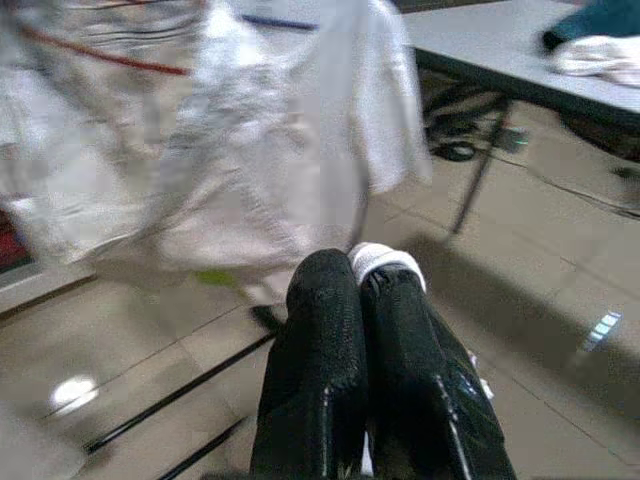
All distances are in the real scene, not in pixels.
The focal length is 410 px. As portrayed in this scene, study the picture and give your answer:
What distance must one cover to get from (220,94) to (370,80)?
216 mm

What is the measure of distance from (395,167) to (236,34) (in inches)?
11.44

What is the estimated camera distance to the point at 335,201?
1.966 feet

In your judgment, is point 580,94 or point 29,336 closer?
point 580,94

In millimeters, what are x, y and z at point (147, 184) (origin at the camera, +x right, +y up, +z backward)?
(-157, 51, -365)

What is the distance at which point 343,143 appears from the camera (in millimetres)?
543

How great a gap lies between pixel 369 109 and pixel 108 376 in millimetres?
799

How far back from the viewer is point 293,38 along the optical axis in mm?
466

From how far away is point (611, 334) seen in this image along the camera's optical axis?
40.73 inches

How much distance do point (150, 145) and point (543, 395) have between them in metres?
0.946

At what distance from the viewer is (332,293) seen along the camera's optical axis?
0.239ft

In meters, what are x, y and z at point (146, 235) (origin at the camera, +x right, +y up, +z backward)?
(-0.184, 0.006, -0.424)

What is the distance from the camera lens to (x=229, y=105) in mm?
357

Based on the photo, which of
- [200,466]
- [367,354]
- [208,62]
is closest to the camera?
[367,354]

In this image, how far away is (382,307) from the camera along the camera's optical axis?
0.237ft

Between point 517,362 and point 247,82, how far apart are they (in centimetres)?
90.7

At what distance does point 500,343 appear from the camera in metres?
0.997

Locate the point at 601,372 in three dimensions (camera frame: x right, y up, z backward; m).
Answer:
(0.650, -0.307, -0.951)

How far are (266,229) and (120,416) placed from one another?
0.636 metres

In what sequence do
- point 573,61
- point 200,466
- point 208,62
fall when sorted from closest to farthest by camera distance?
point 208,62, point 573,61, point 200,466

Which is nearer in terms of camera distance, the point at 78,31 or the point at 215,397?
the point at 78,31

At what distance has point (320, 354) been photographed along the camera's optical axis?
6.1 centimetres
